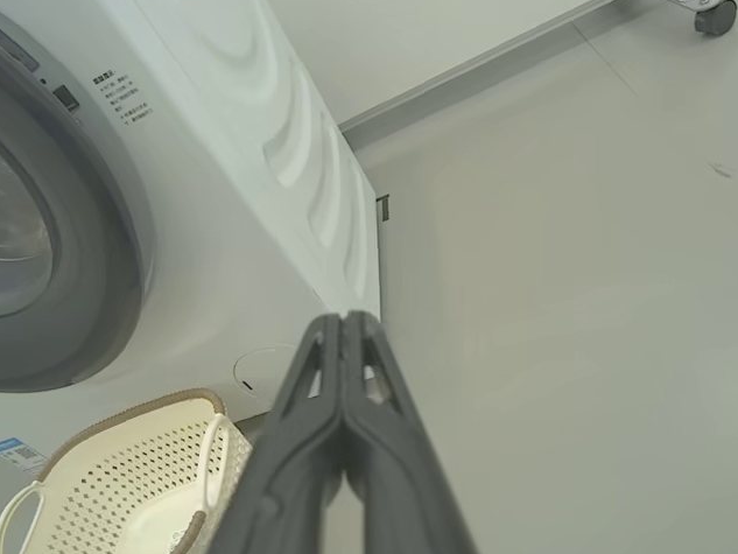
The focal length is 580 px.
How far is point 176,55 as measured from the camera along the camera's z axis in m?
0.50

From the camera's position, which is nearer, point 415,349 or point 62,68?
point 62,68

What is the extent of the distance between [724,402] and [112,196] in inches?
22.05

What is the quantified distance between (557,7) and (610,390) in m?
0.77

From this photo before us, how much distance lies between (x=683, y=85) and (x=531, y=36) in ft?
1.05

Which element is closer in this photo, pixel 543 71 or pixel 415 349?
pixel 415 349

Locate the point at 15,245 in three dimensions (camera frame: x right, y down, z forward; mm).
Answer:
(-407, -35, 653)

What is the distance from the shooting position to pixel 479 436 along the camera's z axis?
24.14 inches

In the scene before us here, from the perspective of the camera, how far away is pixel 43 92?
423 mm

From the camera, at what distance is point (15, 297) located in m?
0.64

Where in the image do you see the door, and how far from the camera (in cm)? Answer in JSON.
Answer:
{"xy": [117, 223], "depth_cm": 49.7}

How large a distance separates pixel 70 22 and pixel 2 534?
553 millimetres

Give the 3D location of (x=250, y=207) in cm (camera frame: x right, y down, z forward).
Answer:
(-11.1, -6.5, 54.2)

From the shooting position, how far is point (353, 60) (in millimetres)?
1093

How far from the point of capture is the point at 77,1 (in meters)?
0.42

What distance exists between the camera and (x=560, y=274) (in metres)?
0.72

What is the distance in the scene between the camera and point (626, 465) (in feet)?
1.71

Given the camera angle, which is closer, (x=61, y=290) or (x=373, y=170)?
(x=61, y=290)
